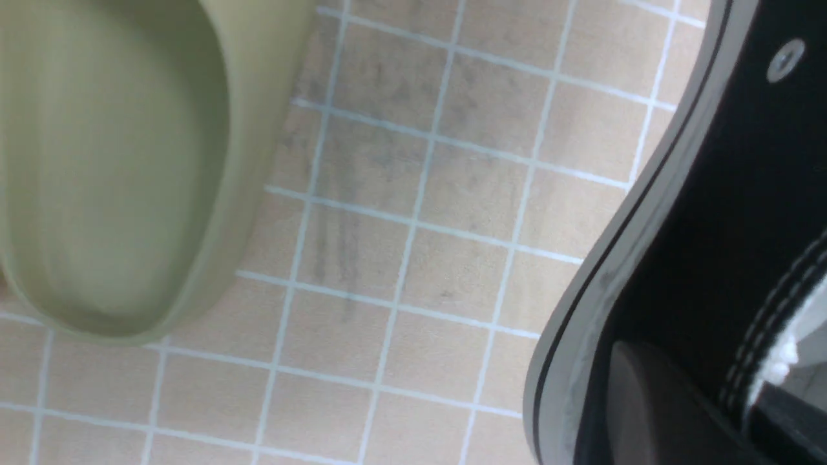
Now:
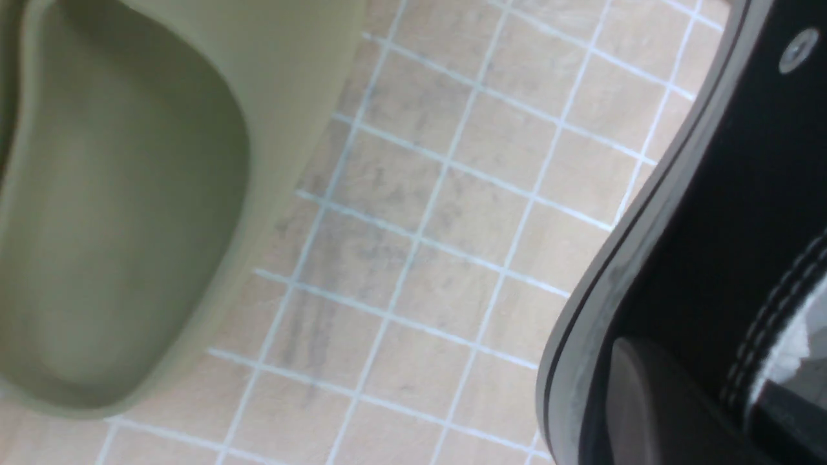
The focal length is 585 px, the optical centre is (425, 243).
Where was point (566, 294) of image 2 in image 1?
[603, 178]
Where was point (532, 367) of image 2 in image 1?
[574, 259]
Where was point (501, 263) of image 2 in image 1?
[529, 155]
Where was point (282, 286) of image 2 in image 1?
[298, 202]
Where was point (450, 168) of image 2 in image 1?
[456, 54]
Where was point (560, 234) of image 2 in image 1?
[590, 112]
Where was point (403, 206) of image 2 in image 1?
[414, 106]
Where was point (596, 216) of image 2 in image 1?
[630, 89]
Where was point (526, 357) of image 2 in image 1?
[568, 252]
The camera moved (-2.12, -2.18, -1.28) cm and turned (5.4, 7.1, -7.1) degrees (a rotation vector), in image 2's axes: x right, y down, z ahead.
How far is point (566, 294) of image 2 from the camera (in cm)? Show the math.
In image 1: (603, 178)
Lens distortion: small
Corrected for the turn = (603, 178) rotated by (-5.4, -7.1, 7.1) degrees = (529, 252)
Shift in y = 252 - 294 = -42 px
Pixels from centre = 252 - 243 = 9 px
Depth = (focal length × move down - pixels from centre × move ahead) / shift = (585 × (-2.18) - 9 × (-1.28)) / (-42) = (-1275.3 - (-11.52)) / (-42) = -1263.78 / (-42) = 30.1 cm
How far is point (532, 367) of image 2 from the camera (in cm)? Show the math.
In image 1: (574, 259)
Lens distortion: small
Corrected for the turn = (574, 259) rotated by (-5.4, -7.1, 7.1) degrees = (493, 327)
Shift in y = 327 - 367 = -40 px
Pixels from centre = 327 - 243 = 84 px
Depth = (focal length × move down - pixels from centre × move ahead) / shift = (585 × (-2.18) - 84 × (-1.28)) / (-40) = (-1275.3 - (-107.52)) / (-40) = -1167.78 / (-40) = 29.2 cm
